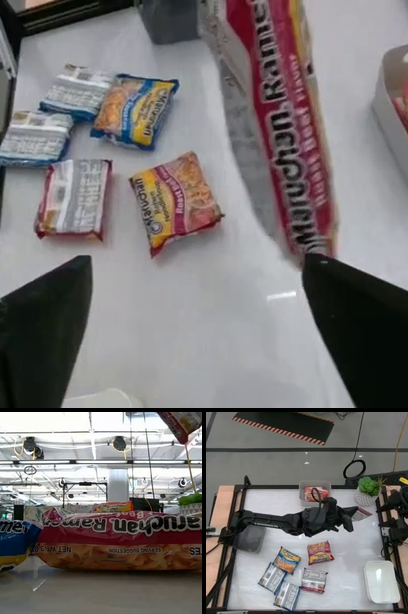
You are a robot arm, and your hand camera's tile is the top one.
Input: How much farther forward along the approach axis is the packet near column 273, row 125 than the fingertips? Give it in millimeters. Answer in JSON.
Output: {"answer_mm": 26}
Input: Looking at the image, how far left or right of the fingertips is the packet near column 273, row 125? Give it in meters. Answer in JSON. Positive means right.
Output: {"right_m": 0.026}
